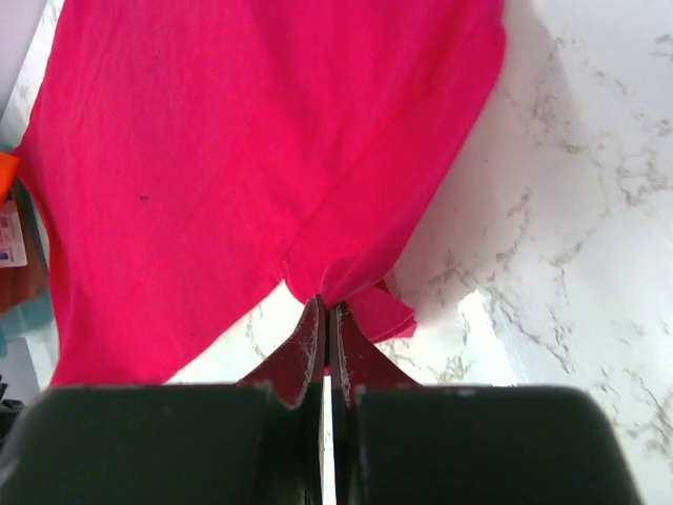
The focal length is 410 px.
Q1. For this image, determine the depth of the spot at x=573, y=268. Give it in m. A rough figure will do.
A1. It's roughly 0.20 m from the lens.

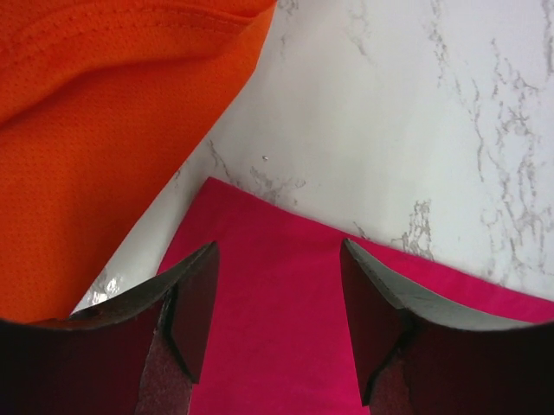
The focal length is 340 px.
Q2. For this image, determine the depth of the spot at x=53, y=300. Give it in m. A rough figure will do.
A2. It's roughly 0.09 m from the lens.

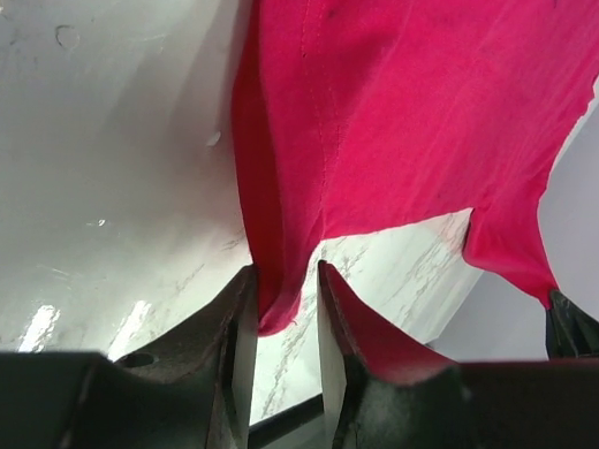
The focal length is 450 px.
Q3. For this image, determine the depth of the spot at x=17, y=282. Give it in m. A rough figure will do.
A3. It's roughly 0.12 m from the lens.

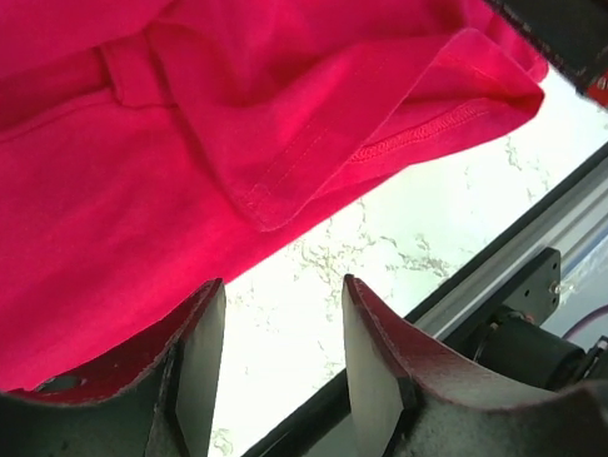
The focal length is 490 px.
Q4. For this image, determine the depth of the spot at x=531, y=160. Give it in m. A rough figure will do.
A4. It's roughly 0.36 m from the lens.

